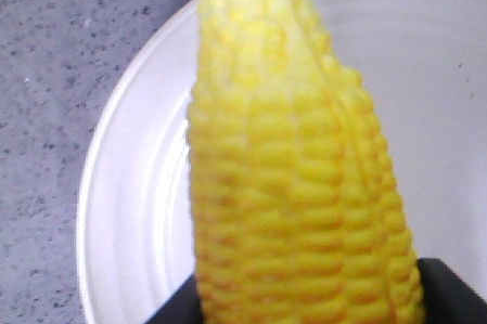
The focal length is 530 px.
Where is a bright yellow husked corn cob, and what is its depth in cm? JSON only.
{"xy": [309, 284], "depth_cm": 8.7}
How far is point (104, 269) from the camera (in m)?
0.19
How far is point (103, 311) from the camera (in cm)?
19.3
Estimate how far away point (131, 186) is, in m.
0.19
